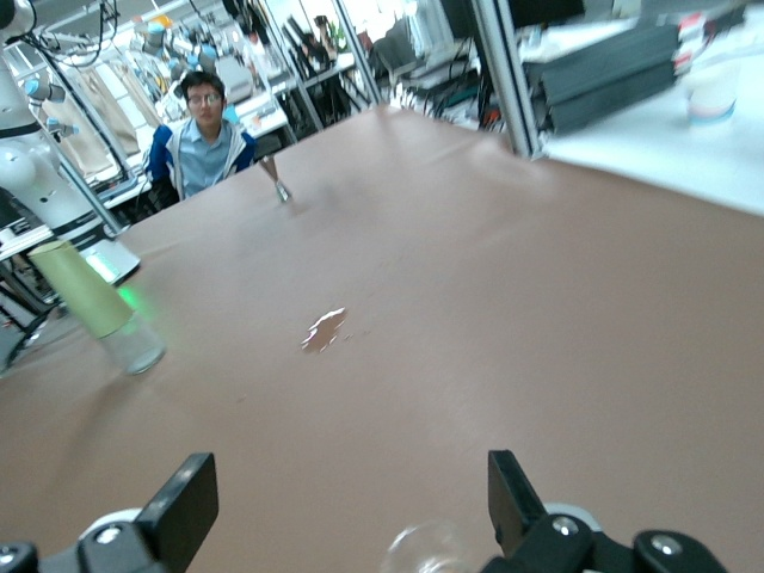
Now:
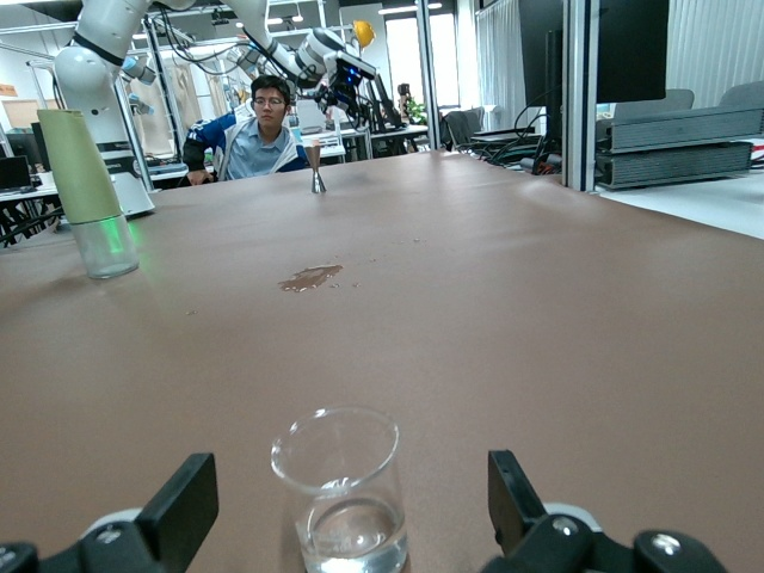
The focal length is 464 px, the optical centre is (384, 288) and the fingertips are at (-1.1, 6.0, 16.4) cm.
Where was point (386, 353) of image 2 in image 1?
[416, 411]
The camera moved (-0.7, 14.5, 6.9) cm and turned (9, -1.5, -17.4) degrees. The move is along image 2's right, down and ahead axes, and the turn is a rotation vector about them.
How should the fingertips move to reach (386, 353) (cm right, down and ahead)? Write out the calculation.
In image 1: (416, 411)
Lens distortion: small
Corrected for the turn = (416, 411) rotated by (-9, 1.5, 17.4) degrees = (378, 498)
Disparity in y = 498 − 353 = 145 px
Pixels from centre = 498 − 288 = 210 px
Depth = (focal length × move down − pixels from centre × move ahead) / disparity = (464 × 14.5 − 210 × 6.9) / 145 = (6728 − 1449) / 145 = 5279 / 145 = 36.4 cm
Right of the camera = (x − centre x) × depth / focal length = (386 − 384) × 36.4 / 464 = 0.2 cm
Down from the camera = (y − centre y) × depth / focal length = (353 − 288) × 36.4 / 464 = 5.1 cm
From the fingertips = (right, down, depth) − fingertips = (0.2, 5.1, 36.4) − (-1.1, 6.0, 16.4) = (1.3, -0.9, 20.0) cm
Between the fingers? no
